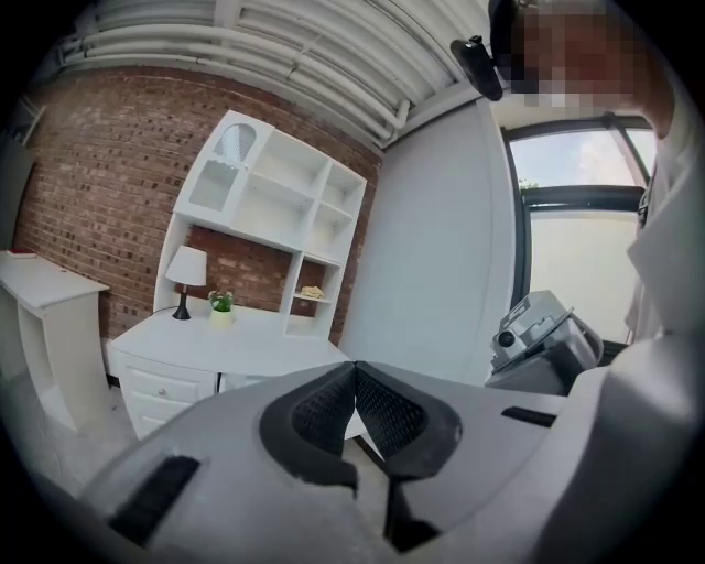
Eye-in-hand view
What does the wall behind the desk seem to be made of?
Reddish-brown brick

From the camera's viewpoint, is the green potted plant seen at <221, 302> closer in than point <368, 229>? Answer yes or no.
yes

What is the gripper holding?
Nothing, it looks empty

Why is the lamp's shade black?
The lamp's shade is actually white; its base is black.

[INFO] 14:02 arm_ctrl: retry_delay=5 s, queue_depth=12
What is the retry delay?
5 s

